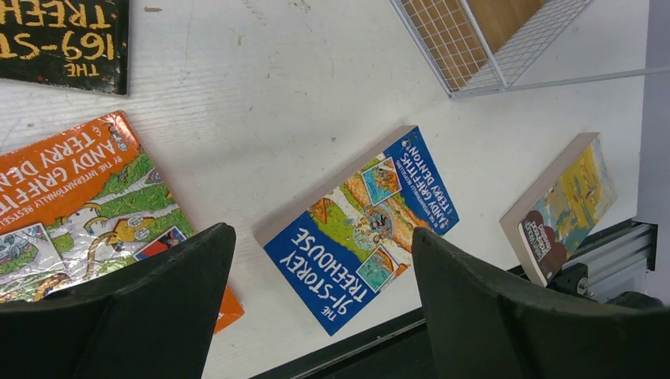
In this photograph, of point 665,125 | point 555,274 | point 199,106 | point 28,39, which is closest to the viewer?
point 28,39

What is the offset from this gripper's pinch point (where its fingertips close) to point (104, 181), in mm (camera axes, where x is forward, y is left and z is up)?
(98, 162, 26)

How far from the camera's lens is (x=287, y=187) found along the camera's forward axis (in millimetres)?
332

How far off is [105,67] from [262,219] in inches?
6.79

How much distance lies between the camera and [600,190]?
507mm

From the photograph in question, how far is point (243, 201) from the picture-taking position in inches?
12.46

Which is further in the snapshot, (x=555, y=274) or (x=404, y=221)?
(x=555, y=274)

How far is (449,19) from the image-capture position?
1.162ft

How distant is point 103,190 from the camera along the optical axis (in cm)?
24.8

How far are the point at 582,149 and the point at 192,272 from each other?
0.544 meters

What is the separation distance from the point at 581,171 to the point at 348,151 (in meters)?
0.359

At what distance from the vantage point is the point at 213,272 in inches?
4.99

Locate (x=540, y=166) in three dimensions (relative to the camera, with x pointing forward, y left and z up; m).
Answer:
(0.480, -0.294, 0.039)

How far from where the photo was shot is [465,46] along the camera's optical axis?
14.81 inches

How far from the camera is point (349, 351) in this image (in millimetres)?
395

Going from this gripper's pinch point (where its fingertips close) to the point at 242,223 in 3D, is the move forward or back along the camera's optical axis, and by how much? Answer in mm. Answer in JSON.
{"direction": "forward", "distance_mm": 169}

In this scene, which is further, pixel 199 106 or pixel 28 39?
pixel 199 106

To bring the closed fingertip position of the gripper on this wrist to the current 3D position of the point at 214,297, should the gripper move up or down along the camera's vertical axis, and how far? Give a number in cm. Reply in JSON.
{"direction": "down", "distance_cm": 2.2}

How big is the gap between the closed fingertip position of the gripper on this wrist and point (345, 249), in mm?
194

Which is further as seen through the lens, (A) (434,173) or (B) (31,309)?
(A) (434,173)

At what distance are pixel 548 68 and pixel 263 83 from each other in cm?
39.2

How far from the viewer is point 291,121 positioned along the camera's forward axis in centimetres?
32.5

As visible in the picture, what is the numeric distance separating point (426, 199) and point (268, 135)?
18.1 centimetres

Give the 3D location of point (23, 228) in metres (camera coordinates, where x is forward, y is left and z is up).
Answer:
(0.230, 0.211, -0.024)

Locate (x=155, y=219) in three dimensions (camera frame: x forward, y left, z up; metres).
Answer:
(0.266, 0.139, -0.020)

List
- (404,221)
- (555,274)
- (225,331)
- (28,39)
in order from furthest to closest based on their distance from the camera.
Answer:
(555,274)
(404,221)
(225,331)
(28,39)
